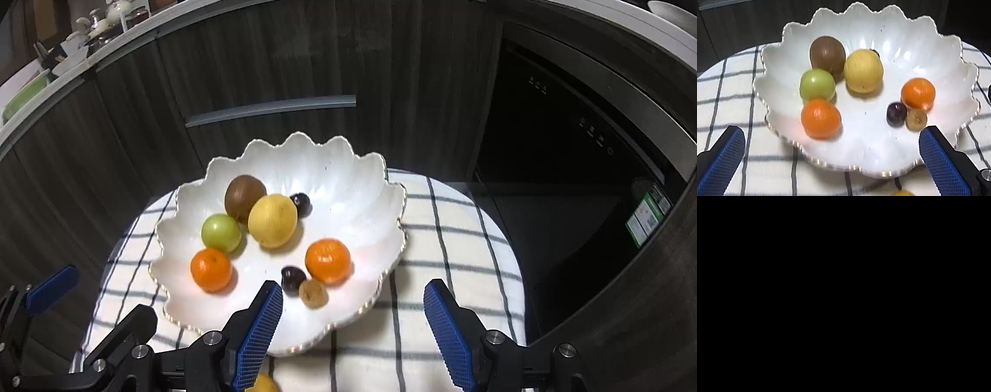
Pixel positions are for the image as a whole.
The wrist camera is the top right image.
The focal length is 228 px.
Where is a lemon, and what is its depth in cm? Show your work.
Position in the image: (863, 71)
Edges: (843, 73), (883, 73)
Size in the image = 883 − 843 = 40 px
Actual size ≈ 5.3 cm
Distance = focal length × actual size ÷ size in the image = 228 × 5.3 ÷ 40 = 30.2 cm
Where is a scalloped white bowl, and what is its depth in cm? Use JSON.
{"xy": [930, 42], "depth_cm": 33.2}
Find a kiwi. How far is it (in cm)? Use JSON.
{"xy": [827, 54], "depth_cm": 30.8}
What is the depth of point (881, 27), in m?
0.382
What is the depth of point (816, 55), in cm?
31.2
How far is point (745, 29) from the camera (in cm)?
84.4
